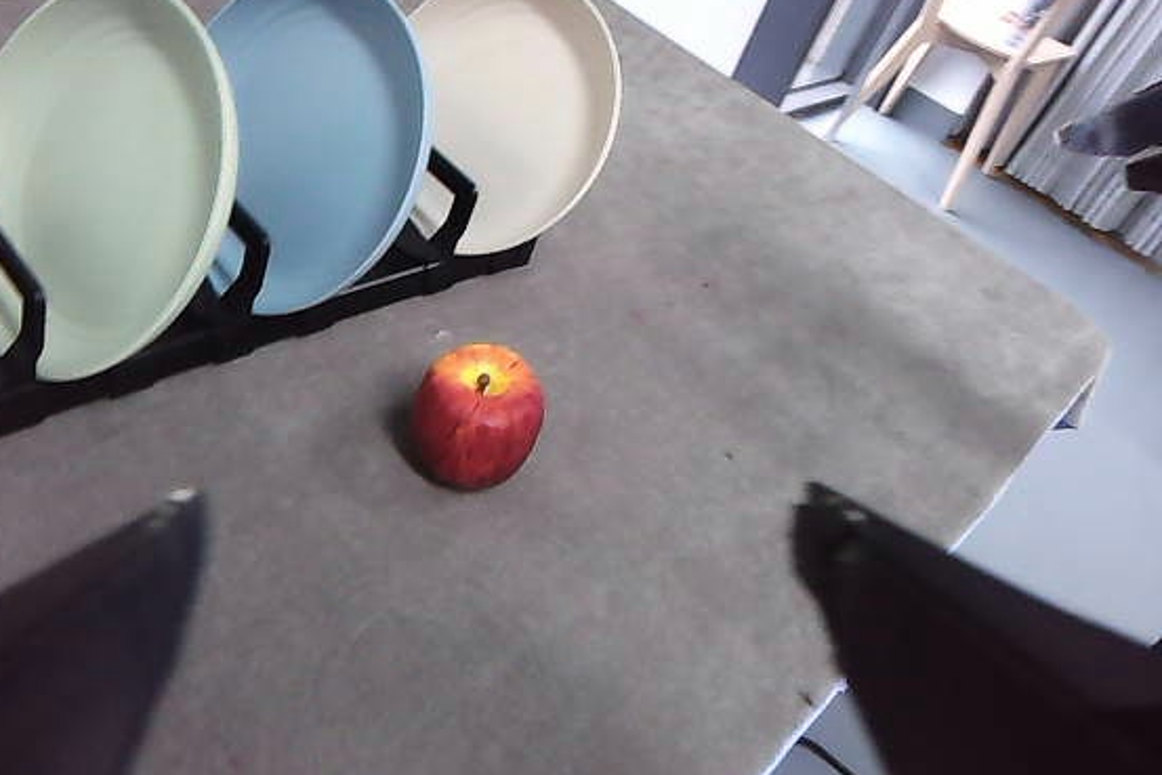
- Measure the width of the red apple from the image.
- 2.8 in
- Can you tell how far the red apple is from the camera?
- 19.6 in
